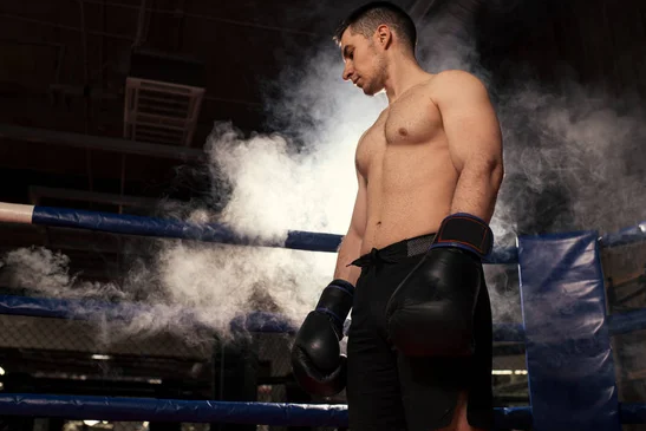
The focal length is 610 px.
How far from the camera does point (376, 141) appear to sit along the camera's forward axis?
1.85 meters

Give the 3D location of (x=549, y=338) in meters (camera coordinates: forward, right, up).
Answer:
(2.13, 0.79, -0.43)

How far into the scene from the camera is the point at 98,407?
1.92 m

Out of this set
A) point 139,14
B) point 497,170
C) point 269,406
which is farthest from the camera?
point 139,14

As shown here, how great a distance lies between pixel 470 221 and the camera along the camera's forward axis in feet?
4.49

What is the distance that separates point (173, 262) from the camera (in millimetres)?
2961

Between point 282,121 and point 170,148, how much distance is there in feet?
5.10

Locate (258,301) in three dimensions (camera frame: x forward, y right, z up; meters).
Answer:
(2.74, -0.29, -0.39)

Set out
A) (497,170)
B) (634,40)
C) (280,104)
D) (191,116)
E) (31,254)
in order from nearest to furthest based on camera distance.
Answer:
(497,170) < (31,254) < (634,40) < (191,116) < (280,104)

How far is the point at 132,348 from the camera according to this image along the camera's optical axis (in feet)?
36.8

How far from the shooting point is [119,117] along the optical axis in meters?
7.21

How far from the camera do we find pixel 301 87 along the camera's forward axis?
665 centimetres

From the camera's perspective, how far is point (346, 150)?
4183 mm

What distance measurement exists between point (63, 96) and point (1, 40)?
82 cm

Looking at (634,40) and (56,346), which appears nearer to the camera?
(634,40)

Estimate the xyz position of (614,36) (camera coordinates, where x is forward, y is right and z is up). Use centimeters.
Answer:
(401, 191, 118)

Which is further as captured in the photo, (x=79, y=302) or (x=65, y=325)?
(x=65, y=325)

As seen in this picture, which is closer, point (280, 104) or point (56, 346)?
point (280, 104)

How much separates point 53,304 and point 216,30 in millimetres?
4278

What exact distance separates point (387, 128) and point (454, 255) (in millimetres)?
563

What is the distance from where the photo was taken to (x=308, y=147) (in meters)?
5.68

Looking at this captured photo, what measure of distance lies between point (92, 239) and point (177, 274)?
6.98 metres

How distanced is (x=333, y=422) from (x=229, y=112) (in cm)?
555
